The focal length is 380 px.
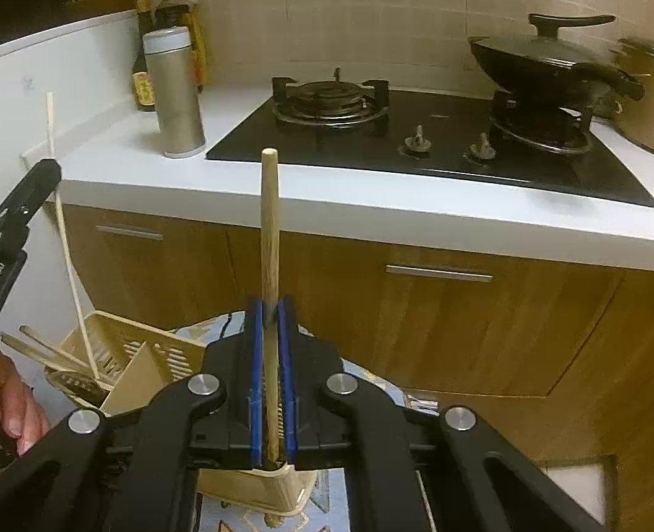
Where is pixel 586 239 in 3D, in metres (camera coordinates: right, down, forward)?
(0.329, -0.020, 0.399)

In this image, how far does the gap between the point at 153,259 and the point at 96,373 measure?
385 mm

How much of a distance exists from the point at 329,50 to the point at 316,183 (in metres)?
0.57

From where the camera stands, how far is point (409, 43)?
798mm

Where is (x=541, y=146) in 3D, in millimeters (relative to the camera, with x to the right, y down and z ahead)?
(371, -186, 551)

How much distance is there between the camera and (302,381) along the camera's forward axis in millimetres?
89

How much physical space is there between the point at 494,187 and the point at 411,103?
345 mm

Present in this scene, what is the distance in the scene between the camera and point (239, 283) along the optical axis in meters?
0.59

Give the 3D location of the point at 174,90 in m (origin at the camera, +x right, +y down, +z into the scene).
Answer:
(-0.219, -0.255, 0.483)

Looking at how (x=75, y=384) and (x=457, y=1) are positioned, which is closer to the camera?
(x=75, y=384)

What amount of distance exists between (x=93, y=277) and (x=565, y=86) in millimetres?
945

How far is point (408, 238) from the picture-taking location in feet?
1.49

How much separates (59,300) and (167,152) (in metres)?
0.41

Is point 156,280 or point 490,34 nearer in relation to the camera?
point 156,280

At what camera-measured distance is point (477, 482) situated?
59mm

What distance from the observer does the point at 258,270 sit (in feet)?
1.84

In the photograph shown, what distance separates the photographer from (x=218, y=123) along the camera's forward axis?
661 mm

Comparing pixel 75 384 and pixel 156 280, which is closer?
pixel 75 384

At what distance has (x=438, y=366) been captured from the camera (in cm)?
62.8

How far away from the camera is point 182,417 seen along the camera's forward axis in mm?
71

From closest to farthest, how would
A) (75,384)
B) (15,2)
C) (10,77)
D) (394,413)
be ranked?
1. (394,413)
2. (75,384)
3. (10,77)
4. (15,2)

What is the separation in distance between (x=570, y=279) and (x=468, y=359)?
8.73 inches

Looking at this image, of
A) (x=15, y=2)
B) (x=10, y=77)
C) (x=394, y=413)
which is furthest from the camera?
(x=15, y=2)
